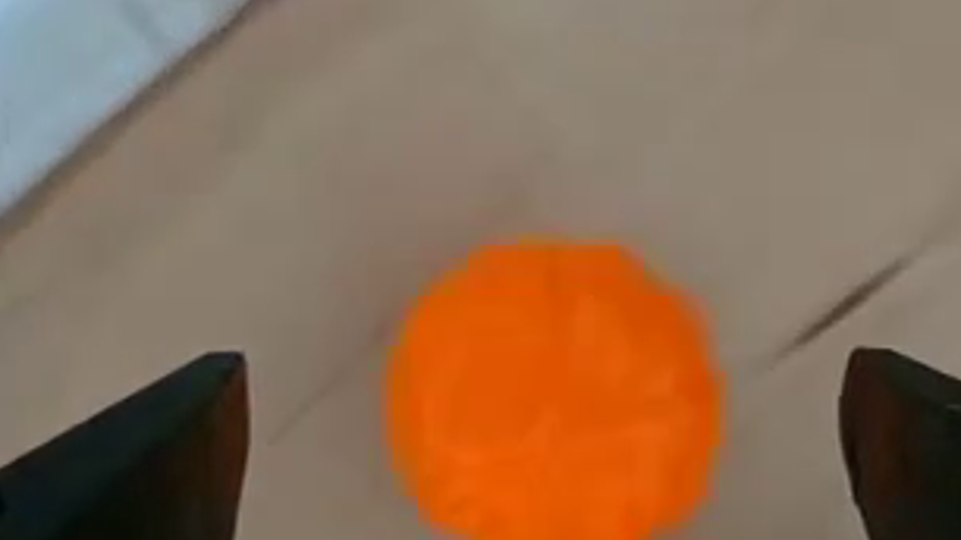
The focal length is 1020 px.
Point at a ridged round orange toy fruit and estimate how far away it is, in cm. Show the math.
Location: (557, 400)
Endpoints: (384, 406), (720, 406)
Size in pixels = 720 - 384 = 336 px
Physical size ≈ 4.8 cm
Distance from the camera = focal length · physical size / size in pixels = 1020 · 4.8 / 336 = 14.6 cm
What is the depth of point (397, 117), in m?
0.170
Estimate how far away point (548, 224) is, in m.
0.171
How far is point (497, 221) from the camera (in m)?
0.170
